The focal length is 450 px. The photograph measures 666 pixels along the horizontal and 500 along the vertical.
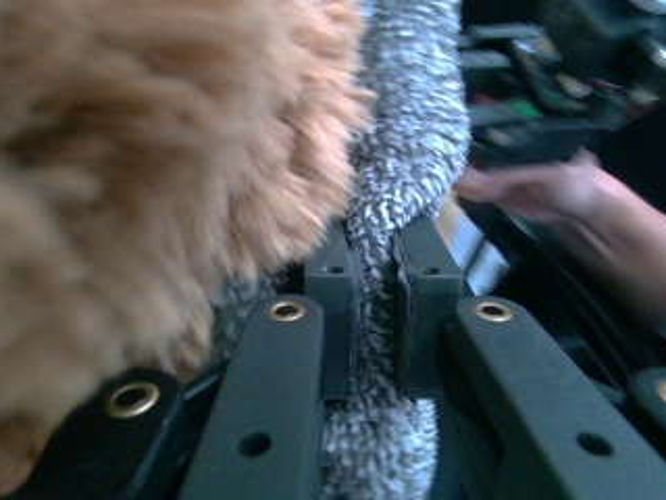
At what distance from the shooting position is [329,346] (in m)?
0.09

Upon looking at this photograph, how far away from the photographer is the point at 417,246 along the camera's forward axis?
0.09 metres

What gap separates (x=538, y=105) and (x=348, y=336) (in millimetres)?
182

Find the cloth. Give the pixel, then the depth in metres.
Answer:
[394,209], 0.101 metres

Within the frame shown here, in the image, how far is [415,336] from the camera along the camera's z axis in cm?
8.5

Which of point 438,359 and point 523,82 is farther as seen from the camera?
point 523,82

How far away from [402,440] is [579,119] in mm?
186

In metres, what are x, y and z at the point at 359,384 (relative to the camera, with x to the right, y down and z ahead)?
(0.006, 0.028, 0.095)

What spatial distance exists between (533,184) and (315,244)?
0.681ft

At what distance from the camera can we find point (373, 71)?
0.382 feet

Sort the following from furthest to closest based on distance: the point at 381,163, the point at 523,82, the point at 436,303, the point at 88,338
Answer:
the point at 523,82, the point at 381,163, the point at 436,303, the point at 88,338

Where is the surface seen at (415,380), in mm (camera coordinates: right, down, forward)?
(16, 25, 88)

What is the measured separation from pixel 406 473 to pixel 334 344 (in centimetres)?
3.5

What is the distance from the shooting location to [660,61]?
182 mm

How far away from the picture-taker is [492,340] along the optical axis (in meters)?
0.07

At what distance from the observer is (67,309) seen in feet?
0.20

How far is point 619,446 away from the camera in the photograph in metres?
0.05

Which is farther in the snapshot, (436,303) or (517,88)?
(517,88)
